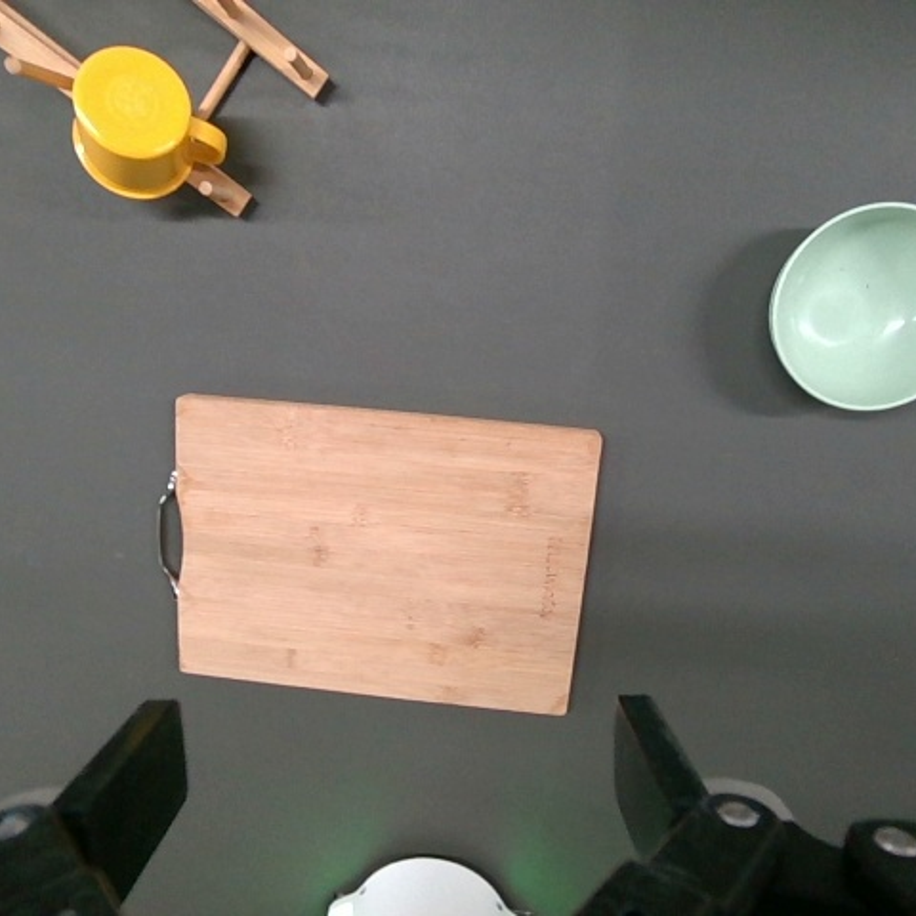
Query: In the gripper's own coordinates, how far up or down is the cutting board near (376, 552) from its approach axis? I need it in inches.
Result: You'd move 1.7 in down.
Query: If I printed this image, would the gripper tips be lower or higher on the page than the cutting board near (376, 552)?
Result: The gripper tips are lower in the image.
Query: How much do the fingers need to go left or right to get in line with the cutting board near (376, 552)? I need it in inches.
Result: Just about 1.9 in left.
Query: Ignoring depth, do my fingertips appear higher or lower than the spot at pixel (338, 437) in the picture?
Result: The fingertips are lower in the picture.
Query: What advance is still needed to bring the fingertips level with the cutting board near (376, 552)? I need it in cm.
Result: Roughly 42.3 cm.
